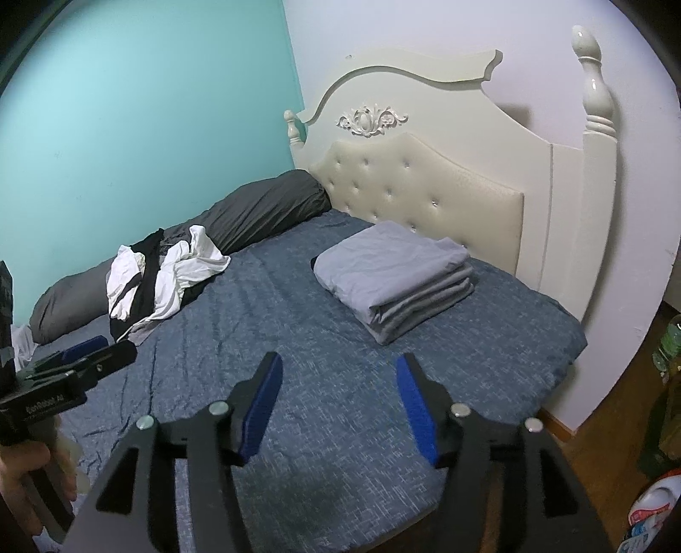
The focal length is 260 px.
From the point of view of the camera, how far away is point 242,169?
1.25 metres

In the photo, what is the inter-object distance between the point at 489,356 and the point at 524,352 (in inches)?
2.69

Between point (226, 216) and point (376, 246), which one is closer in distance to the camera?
point (376, 246)

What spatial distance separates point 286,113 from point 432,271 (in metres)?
1.26

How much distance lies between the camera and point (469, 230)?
1.903 ft

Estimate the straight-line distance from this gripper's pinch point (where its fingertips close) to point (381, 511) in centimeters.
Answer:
26.2

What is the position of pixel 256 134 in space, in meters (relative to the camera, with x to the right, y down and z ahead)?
(-0.461, -0.862, 1.186)

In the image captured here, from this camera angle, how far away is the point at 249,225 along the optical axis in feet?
3.44

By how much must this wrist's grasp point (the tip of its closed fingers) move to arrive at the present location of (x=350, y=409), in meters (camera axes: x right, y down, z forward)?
(0.014, 0.148, 0.261)

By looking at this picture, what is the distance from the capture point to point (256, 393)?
0.09 meters

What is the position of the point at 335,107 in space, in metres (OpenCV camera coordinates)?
(-0.022, -0.701, 0.812)

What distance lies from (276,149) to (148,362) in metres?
1.23

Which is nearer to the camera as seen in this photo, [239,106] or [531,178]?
[531,178]

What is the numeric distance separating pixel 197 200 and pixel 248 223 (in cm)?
44.6

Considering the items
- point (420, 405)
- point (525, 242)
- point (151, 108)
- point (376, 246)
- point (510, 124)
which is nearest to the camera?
point (420, 405)

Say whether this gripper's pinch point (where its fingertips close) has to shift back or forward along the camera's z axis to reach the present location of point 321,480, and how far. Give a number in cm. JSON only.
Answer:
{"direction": "forward", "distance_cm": 16.4}

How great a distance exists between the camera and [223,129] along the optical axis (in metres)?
1.09

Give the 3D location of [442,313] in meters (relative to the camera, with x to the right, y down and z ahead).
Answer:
(0.205, 0.040, 0.506)

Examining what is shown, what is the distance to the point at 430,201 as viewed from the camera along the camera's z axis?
0.65 m

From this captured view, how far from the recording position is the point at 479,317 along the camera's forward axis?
46.1 centimetres

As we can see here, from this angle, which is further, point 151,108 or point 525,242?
point 151,108

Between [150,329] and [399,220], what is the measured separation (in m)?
0.90

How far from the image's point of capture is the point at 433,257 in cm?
50.1

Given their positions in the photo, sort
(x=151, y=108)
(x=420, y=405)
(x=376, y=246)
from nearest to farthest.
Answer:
(x=420, y=405)
(x=376, y=246)
(x=151, y=108)

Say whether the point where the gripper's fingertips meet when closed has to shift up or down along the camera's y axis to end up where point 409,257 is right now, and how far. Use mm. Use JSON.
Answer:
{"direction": "up", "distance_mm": 112}

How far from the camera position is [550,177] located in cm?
33.9

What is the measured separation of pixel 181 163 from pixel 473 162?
4.337ft
